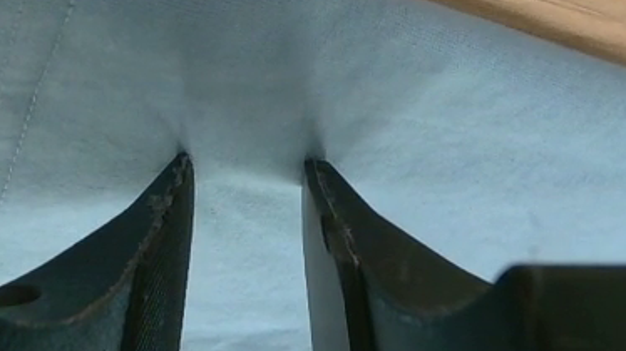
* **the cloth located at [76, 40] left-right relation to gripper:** left
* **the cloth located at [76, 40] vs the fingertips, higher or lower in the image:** higher
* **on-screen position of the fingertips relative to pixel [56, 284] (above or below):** above
